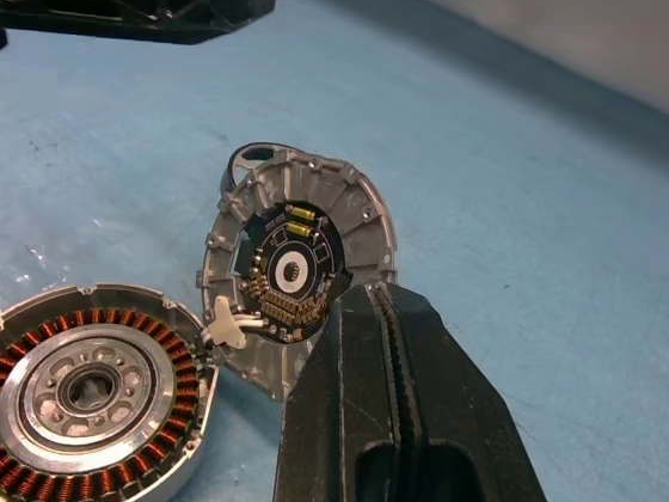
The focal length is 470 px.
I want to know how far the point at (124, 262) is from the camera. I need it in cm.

25.2cm

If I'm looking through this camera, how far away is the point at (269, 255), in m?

0.191m

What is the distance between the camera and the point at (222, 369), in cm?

22.3cm

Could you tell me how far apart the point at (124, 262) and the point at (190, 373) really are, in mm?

92mm

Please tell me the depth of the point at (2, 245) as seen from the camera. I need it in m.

0.244m

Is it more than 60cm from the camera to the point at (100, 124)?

no

